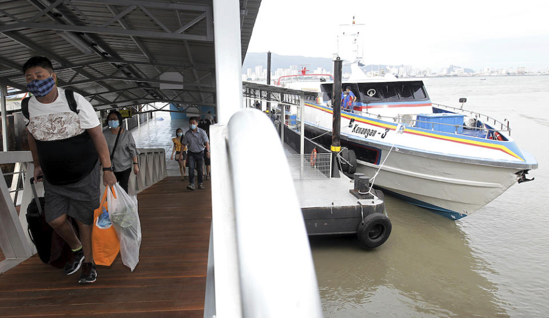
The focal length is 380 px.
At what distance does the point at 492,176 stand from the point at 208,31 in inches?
317

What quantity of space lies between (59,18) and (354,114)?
9.34 m

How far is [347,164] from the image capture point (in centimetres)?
1235

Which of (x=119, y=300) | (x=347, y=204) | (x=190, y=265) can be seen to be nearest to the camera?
(x=119, y=300)

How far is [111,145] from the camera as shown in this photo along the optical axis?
509 cm

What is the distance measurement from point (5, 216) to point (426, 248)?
8.73 meters

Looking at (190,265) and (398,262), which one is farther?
(398,262)

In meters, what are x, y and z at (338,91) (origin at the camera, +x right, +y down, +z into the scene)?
(1.96, -2.08, 11.76)

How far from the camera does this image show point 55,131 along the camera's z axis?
8.39 feet

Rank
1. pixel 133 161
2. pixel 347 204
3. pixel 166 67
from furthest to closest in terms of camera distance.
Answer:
pixel 166 67 → pixel 347 204 → pixel 133 161

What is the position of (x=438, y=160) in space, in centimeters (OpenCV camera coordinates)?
(449, 3, 1042)

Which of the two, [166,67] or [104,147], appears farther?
[166,67]

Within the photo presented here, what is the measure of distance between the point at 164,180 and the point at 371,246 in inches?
209

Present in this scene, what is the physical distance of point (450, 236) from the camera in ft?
33.3

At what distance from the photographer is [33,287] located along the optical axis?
9.73 feet

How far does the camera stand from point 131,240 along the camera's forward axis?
314 cm

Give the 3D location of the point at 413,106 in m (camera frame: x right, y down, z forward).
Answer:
(5.15, -1.95, 14.12)

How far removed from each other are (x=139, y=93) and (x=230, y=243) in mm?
18738

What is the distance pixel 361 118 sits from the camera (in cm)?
1305

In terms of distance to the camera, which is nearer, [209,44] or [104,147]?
[104,147]

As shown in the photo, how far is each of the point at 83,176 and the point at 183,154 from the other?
7.81 m

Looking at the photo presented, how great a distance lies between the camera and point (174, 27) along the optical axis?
7.65m

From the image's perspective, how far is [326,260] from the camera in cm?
855
